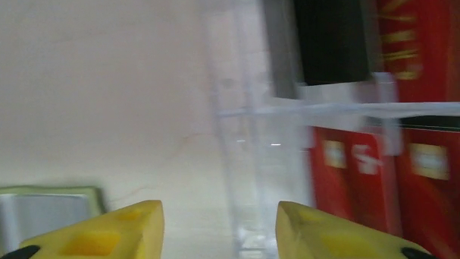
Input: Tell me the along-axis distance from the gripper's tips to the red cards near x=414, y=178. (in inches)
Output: 0.4 in
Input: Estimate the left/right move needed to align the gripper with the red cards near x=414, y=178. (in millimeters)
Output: 66 mm to the right
